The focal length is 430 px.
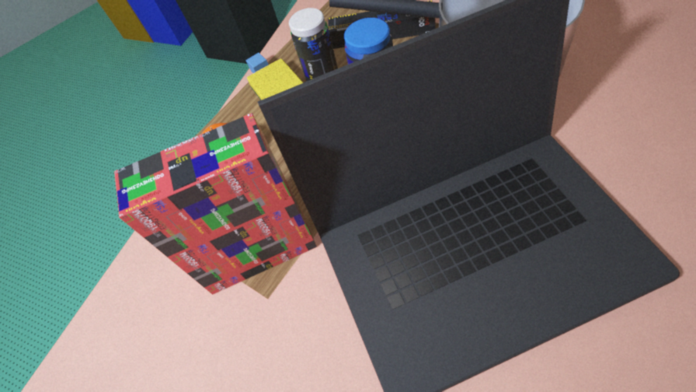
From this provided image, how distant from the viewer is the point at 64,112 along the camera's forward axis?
2147mm

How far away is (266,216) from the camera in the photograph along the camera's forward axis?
49.4 cm

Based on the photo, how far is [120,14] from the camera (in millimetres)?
2249

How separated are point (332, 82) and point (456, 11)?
1.294 ft

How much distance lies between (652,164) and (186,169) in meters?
0.582

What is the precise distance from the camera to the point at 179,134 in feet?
6.291

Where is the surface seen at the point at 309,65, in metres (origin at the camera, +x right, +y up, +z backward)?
(-0.064, 0.217, -0.718)

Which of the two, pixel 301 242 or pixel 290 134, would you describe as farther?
pixel 301 242

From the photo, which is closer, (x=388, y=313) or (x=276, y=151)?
(x=388, y=313)

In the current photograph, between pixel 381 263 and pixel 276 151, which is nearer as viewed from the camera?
pixel 381 263

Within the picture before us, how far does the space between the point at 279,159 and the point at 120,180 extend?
28.4 cm

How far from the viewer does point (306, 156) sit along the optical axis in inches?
19.30

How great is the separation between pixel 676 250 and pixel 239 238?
1.680ft

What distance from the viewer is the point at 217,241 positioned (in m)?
0.492

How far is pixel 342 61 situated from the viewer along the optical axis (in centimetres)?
79.0

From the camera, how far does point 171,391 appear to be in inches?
20.31

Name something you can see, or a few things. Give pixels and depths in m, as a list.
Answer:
- block (256, 62): 0.786 m
- jar (312, 43): 0.680 m
- laptop (459, 198): 0.577 m
- box (215, 205): 0.446 m

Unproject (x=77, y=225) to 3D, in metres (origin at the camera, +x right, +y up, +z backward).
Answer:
(-1.086, -0.117, -1.728)
